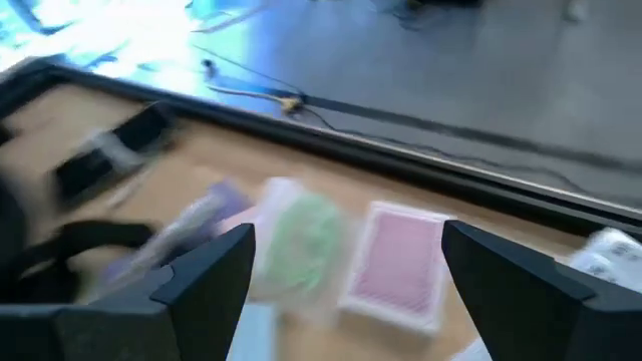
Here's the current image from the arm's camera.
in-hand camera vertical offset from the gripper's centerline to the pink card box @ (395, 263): 0.087 m down.
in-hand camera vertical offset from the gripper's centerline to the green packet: 0.092 m down.
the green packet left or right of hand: Left.
